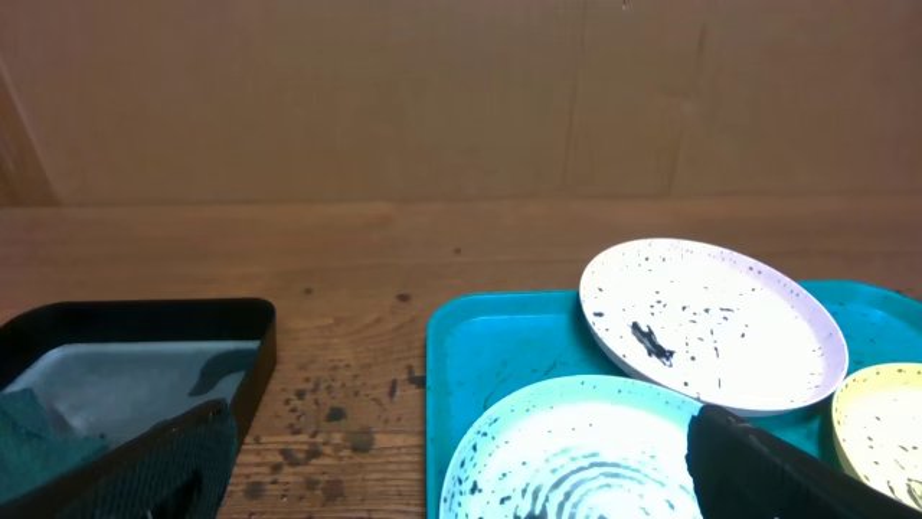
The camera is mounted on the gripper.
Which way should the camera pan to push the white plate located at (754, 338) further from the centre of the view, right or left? Left.
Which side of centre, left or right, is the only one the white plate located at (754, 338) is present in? Right.
